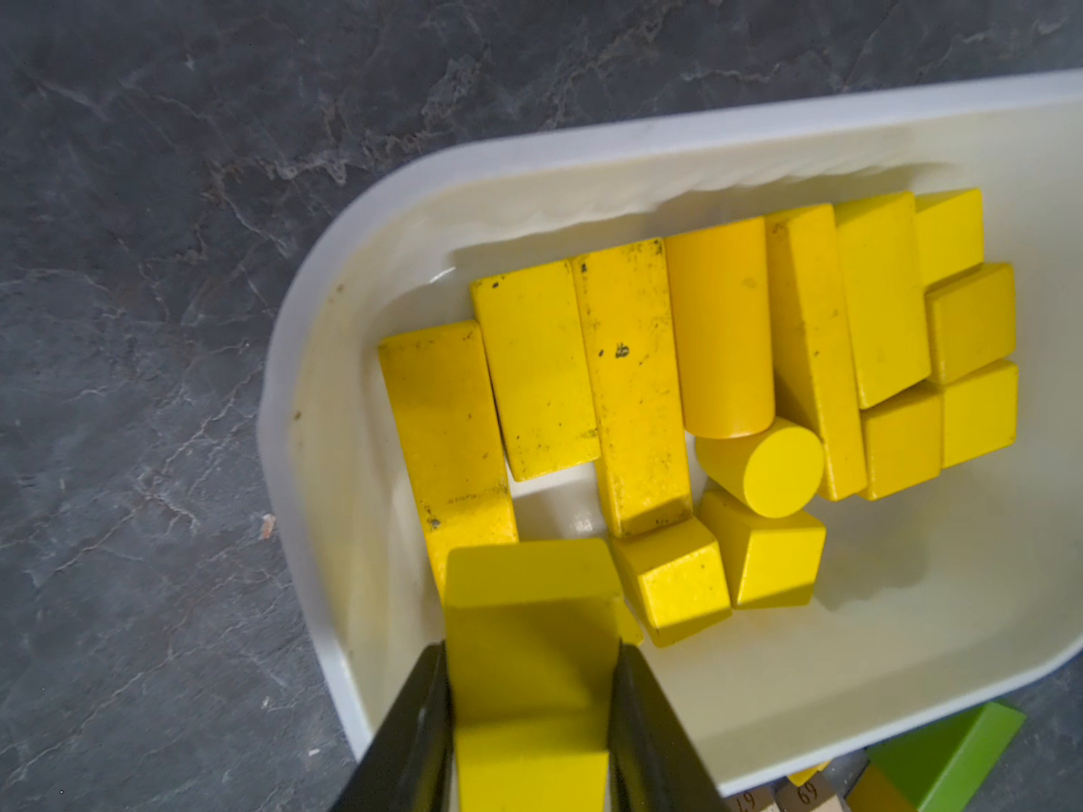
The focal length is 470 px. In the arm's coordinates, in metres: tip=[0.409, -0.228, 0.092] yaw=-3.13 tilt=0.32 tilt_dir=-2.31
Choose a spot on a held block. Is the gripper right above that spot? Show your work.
Held block: at (530, 583)
Where the gripper would land: (528, 675)
Error right in the picture ≈ -0.002 m
Error up in the picture ≈ 0.025 m
Picture right, in the arm's axes = (cos(yaw), sin(yaw)) = (cos(-3.13), sin(-3.13)) = (-1.000, -0.012)
Picture up, in the arm's axes = (-sin(yaw), cos(yaw)) = (0.012, -1.000)
Move = error right × picture right + error up × picture up = -0.002 × (-1.000, -0.012) + 0.025 × (0.012, -1.000) = (0.002, -0.025) m
New position = tip + move = (0.409, -0.228) + (0.002, -0.025) = (0.411, -0.253) m
Distance to move = √(0.002² + (-0.025)²) = 0.025 m
Lined up (within 0.02 m)? 0.025 ≥ 0.02, so no
